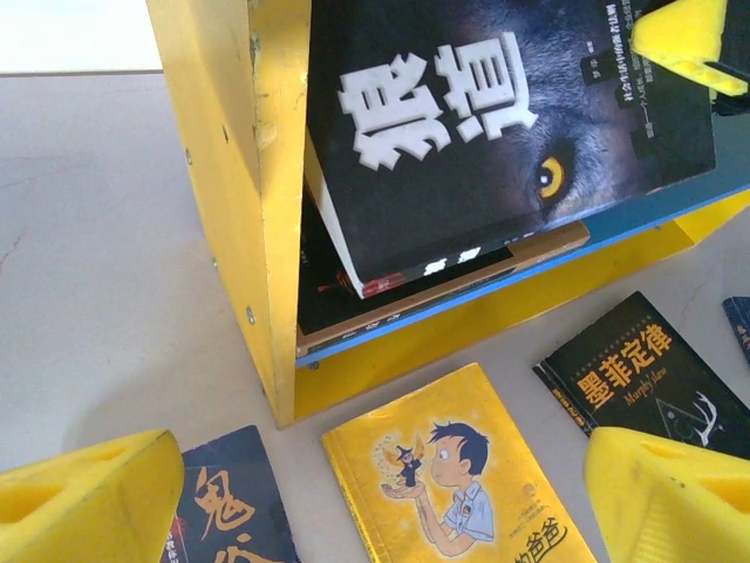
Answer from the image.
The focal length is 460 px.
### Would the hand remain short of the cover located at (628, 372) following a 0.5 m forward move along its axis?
no

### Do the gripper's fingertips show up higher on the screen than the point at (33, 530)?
Yes.

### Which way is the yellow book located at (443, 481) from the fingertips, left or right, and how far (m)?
That's 0.048 m to the right.

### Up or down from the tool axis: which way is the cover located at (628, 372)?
The gripper should go down.

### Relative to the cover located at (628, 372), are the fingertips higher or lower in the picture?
The fingertips are lower in the picture.

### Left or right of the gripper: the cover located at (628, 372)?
Right, as far as I can tell.

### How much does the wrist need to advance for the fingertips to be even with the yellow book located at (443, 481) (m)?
That'd be 0.178 m.

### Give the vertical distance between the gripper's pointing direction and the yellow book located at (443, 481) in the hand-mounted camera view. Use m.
I'd say 0.214 m down.

